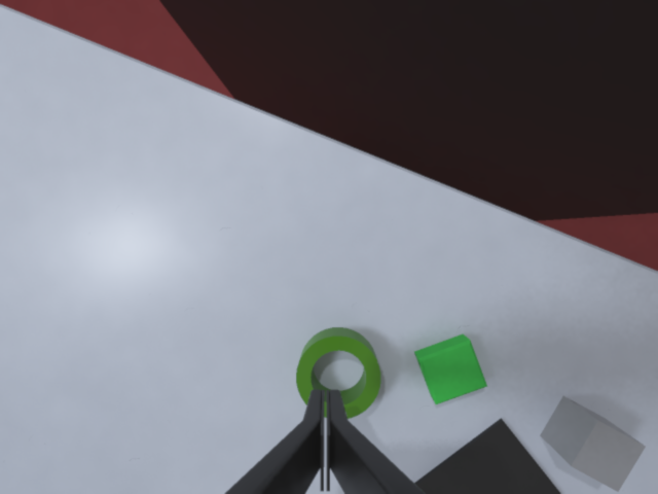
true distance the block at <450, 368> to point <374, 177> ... 12.2 centimeters
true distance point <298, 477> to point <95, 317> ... 18.1 centimeters
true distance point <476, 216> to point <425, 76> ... 29.7 centimeters
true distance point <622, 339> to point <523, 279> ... 7.1 centimeters
